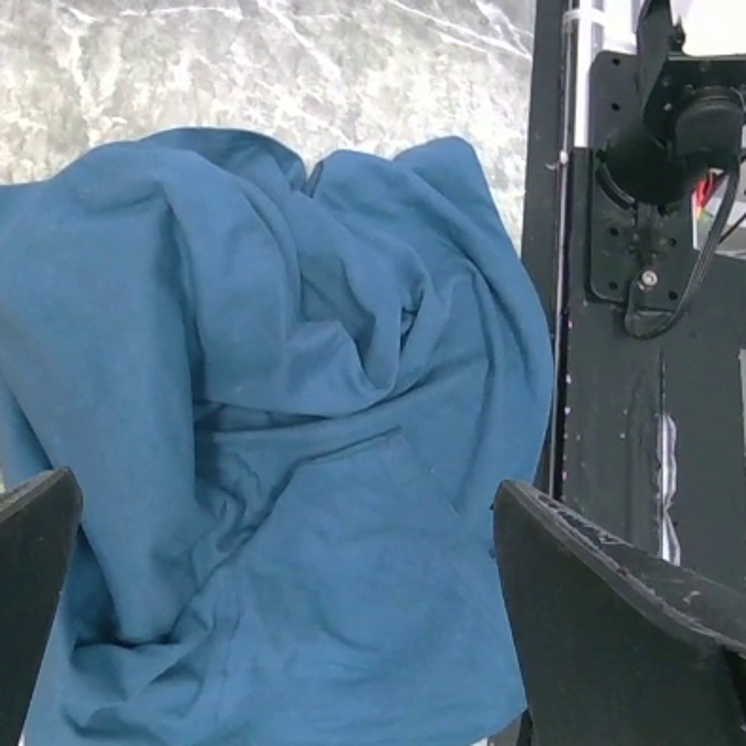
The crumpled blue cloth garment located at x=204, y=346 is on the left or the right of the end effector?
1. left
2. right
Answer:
1
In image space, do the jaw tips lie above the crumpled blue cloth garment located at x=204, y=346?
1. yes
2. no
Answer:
2
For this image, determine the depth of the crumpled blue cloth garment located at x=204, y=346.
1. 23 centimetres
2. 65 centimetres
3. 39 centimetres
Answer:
3
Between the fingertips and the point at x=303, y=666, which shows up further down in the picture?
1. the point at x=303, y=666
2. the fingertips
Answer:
1
